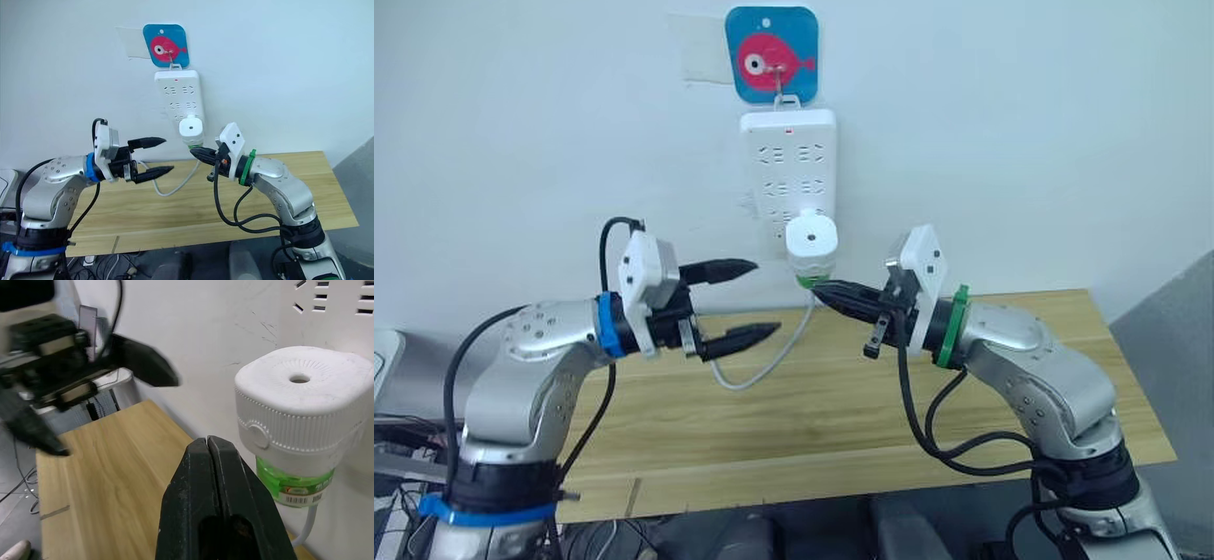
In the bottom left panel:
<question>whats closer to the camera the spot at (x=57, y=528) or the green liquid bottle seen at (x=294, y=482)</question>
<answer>The nearer one is the green liquid bottle seen at (x=294, y=482).</answer>
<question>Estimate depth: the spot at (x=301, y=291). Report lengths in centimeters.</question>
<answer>14.6 cm, roughly.</answer>
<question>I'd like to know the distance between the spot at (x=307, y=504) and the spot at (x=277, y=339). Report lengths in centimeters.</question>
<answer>Somewhere around 14.4 cm.</answer>
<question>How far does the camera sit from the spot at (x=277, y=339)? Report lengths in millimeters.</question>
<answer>Somewhere near 212 mm.</answer>
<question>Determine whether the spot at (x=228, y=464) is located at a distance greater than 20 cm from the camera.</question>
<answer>no</answer>
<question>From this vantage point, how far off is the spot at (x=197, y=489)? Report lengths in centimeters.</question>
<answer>The camera is 6.4 cm from the spot at (x=197, y=489).</answer>
